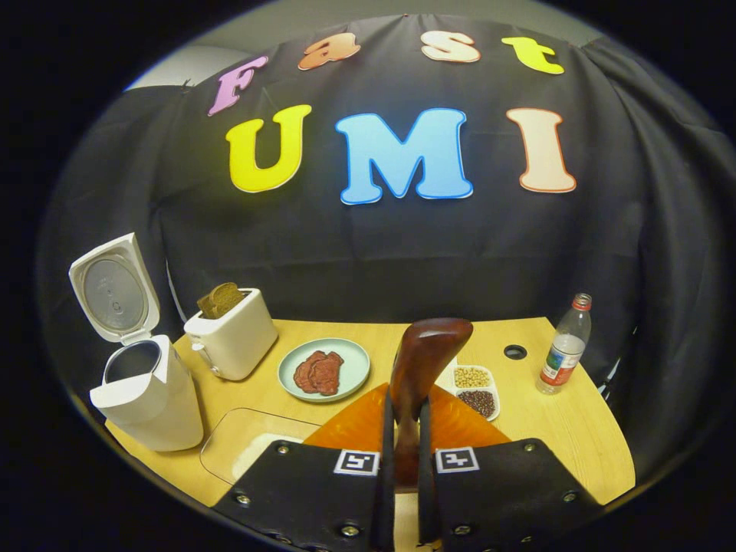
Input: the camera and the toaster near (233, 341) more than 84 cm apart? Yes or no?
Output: No.
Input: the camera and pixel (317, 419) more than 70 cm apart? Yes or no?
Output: No.
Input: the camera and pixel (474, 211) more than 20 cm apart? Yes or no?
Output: Yes.
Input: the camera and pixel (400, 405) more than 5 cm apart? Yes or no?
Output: Yes.
